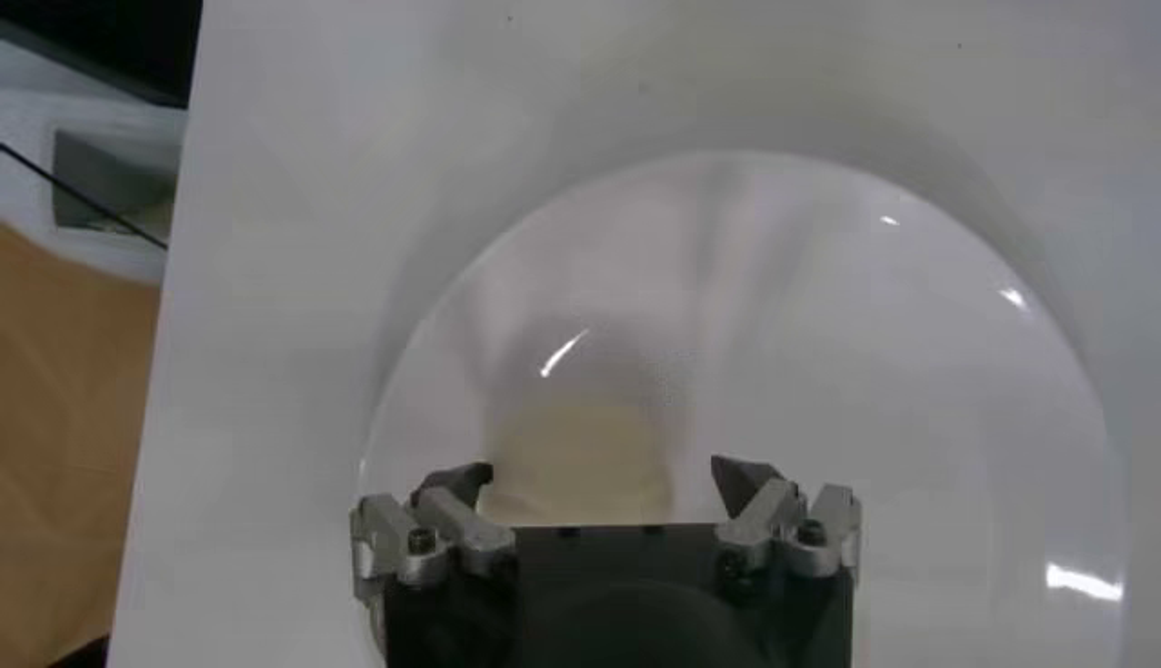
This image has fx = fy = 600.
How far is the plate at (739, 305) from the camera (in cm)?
26.2
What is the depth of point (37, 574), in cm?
91.9
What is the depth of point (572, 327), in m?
0.259
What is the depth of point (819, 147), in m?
0.279
